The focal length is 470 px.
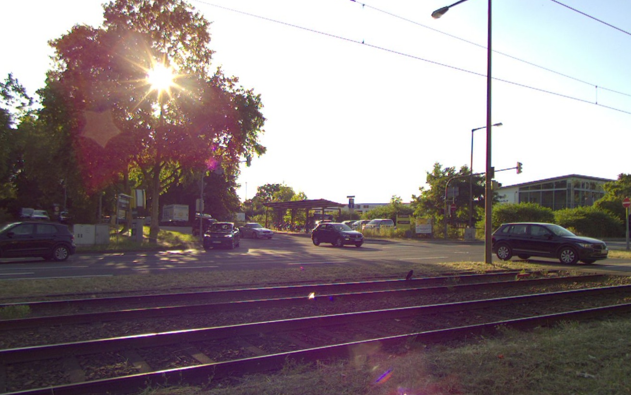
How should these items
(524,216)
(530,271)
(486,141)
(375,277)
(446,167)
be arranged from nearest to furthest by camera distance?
(375,277), (530,271), (486,141), (446,167), (524,216)

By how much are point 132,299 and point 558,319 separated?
23.7 ft

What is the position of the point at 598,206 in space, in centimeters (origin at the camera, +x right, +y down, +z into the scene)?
(3515, 112, 6319)

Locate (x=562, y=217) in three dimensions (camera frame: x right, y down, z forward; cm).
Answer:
(2980, 242, 6077)

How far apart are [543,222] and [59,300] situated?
55915 millimetres

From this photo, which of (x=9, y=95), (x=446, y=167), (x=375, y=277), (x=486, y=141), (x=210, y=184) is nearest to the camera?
(x=375, y=277)

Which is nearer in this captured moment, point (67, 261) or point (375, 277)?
point (375, 277)

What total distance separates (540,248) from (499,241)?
188 centimetres

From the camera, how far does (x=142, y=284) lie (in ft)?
32.5

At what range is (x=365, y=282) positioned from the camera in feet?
39.9

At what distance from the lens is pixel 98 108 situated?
2874 cm

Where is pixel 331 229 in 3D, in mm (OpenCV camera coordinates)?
(1005, 2090, 31890)

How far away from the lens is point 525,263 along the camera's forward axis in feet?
57.9

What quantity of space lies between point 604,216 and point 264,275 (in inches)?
2505

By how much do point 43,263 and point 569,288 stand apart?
50.3ft

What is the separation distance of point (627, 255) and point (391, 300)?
18863 millimetres

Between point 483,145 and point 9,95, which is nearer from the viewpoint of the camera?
point 483,145

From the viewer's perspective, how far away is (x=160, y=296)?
29.8 ft

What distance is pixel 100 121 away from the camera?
2966 centimetres

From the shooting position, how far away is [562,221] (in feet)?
202

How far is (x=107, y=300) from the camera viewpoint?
850cm

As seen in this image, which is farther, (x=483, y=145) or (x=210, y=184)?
(x=210, y=184)

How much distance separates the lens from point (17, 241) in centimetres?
1686
